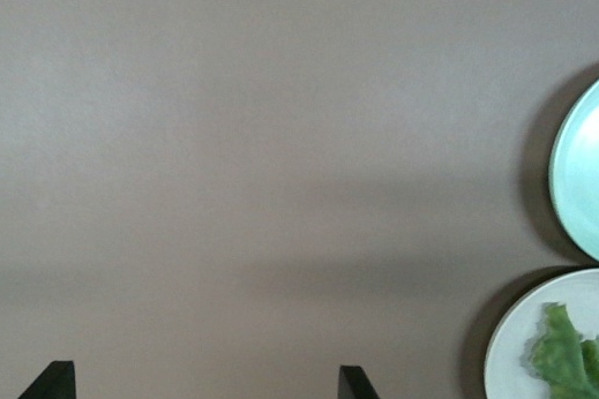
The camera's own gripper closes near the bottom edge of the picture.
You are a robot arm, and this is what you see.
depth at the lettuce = 16.1 in
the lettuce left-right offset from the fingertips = right: 12.5 in
